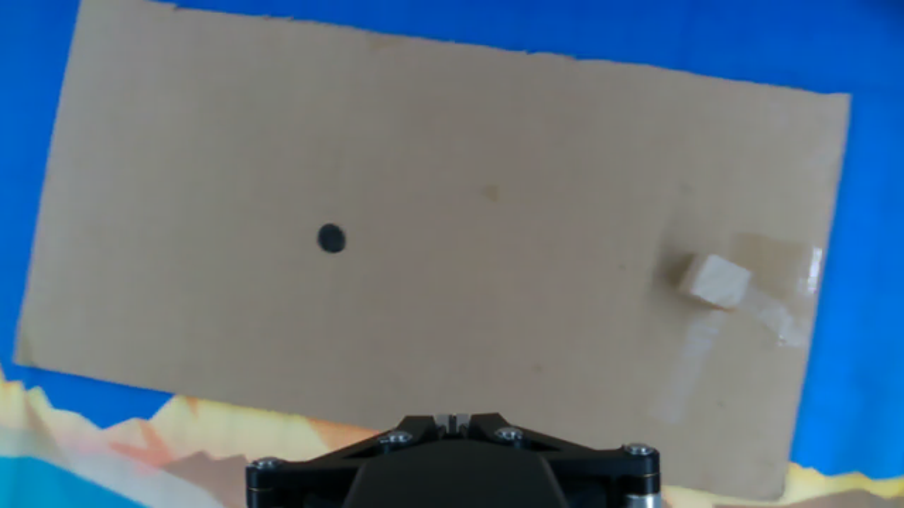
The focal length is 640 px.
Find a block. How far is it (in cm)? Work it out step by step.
Pixel: (716, 280)
Edges: (705, 303), (724, 260)
Size in pixels = √((724 − 705)² + (303 − 260)²) = 47 px
Real size ≈ 3.1 cm
Depth = focal length × real size ÷ size in pixels = 640 × 3.1 ÷ 47 = 42.2 cm
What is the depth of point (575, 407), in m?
0.47
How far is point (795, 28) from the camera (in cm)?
45.9
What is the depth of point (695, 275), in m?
0.43
